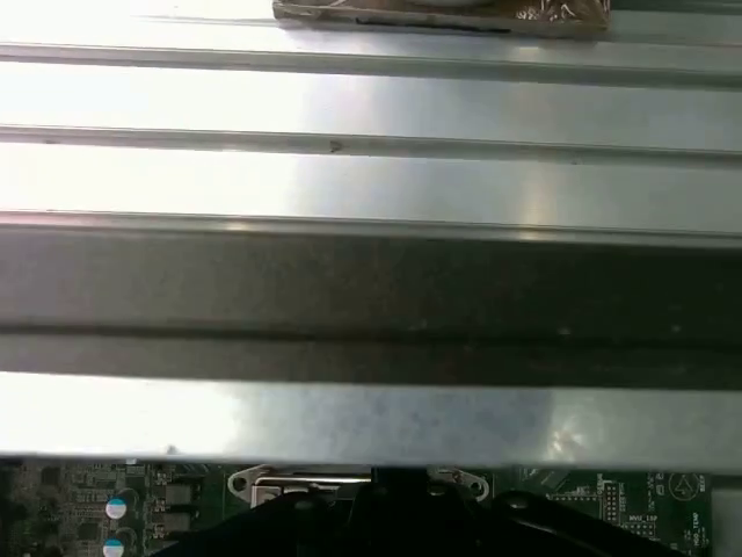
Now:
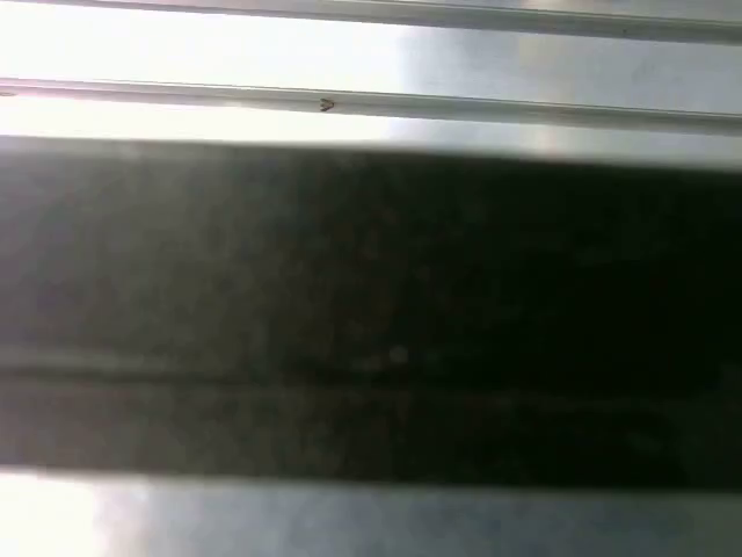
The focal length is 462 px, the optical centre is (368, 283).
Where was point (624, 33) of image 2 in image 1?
[601, 80]
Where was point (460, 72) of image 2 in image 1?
[460, 116]
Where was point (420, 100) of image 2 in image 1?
[425, 141]
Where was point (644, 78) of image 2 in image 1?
[620, 118]
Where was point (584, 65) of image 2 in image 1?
[568, 108]
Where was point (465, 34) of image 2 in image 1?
[463, 83]
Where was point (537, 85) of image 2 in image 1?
[527, 126]
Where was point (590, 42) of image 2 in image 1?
[572, 88]
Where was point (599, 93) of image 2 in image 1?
[582, 132]
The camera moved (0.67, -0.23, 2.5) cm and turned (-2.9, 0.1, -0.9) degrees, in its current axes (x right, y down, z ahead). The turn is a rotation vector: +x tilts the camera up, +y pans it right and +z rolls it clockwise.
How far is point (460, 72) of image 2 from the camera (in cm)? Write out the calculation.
In image 1: (460, 116)
Lens distortion: small
With the camera's turn undone = (460, 116) rotated by (2.9, -0.1, 0.9) degrees = (464, 91)
Disparity in y = 91 - 72 = 19 px
Pixels from centre = 91 - 283 = -192 px
Depth = (focal length * move down - pixels from centre * move ahead) / disparity = (462 * (-0.23) - (-192) * 2.5) / 19 = (-106.26 - (-480)) / 19 = 373.74 / 19 = 19.7 cm
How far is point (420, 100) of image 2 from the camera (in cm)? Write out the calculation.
In image 1: (425, 141)
Lens distortion: small
With the camera's turn undone = (425, 141) rotated by (2.9, -0.1, 0.9) degrees = (428, 116)
Disparity in y = 116 - 100 = 16 px
Pixels from centre = 116 - 283 = -167 px
Depth = (focal length * move down - pixels from centre * move ahead) / disparity = (462 * (-0.23) - (-167) * 2.5) / 16 = (-106.26 - (-417.5)) / 16 = 311.24 / 16 = 19.5 cm
